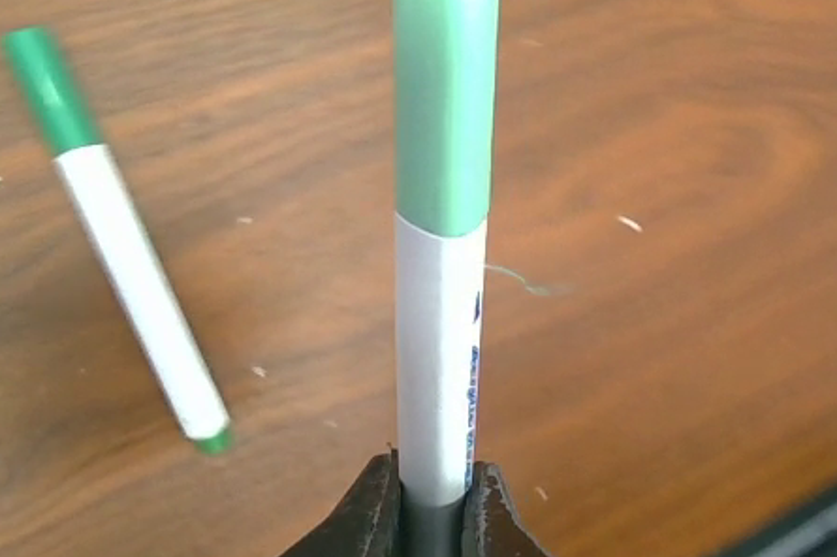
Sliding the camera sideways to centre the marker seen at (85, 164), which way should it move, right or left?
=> left
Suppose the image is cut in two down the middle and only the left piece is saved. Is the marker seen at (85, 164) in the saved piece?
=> yes
